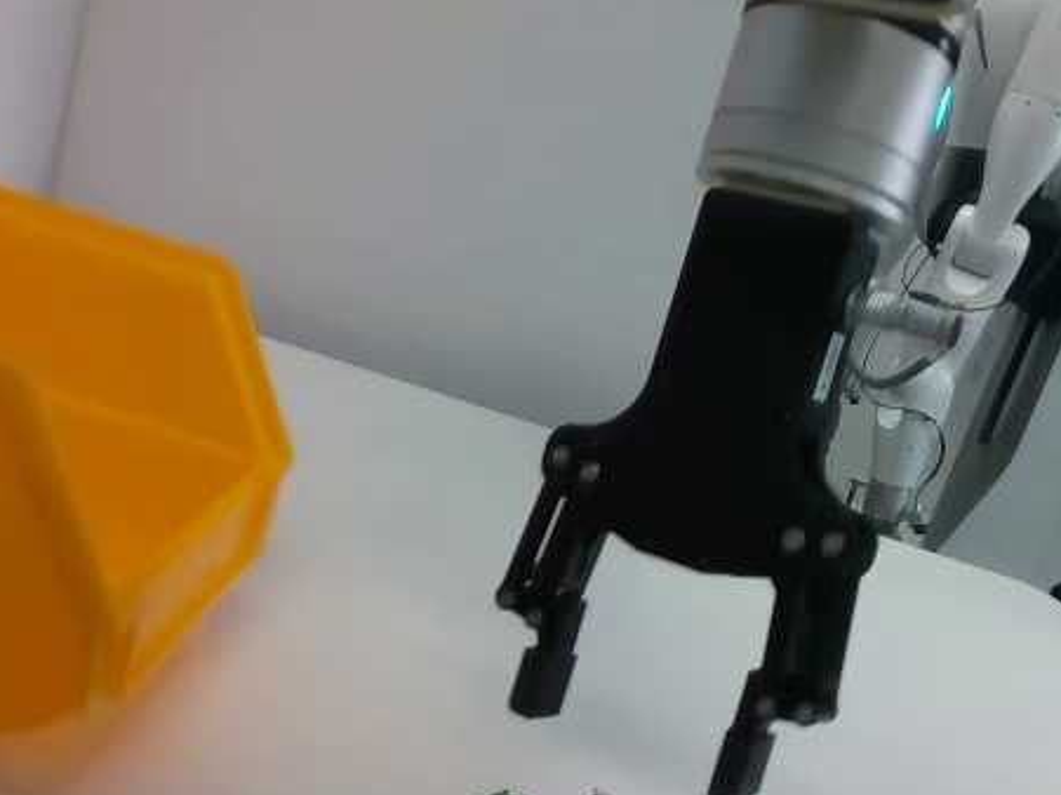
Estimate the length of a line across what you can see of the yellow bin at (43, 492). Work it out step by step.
True size ~ 17.4 cm
Opposite edges: (96, 217), (96, 756)
Size in pixels = 756 - 217 = 539 px
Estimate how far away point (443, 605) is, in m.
0.56
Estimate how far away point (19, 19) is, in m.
0.72
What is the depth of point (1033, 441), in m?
1.95
